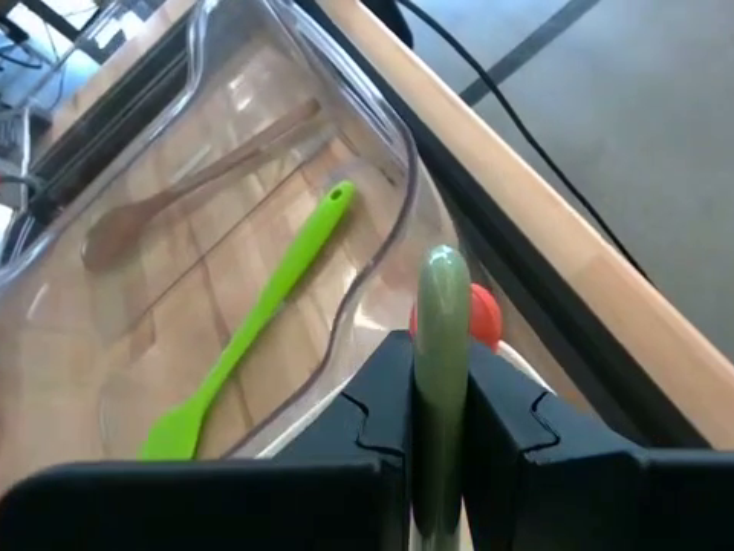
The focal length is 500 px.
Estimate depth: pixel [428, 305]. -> 7.7 centimetres
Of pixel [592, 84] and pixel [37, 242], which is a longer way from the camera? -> pixel [592, 84]
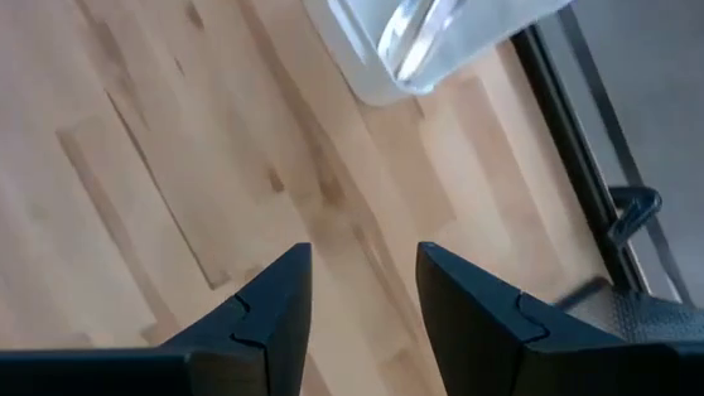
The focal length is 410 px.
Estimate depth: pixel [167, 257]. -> 30.2 centimetres
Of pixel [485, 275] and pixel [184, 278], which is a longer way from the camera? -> pixel [184, 278]
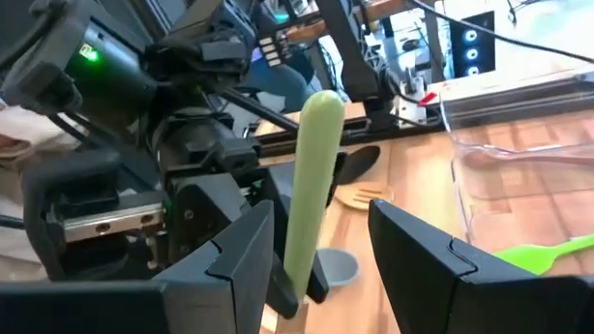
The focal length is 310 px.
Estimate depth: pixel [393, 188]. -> 52.3 centimetres
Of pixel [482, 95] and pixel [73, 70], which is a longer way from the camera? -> pixel [482, 95]
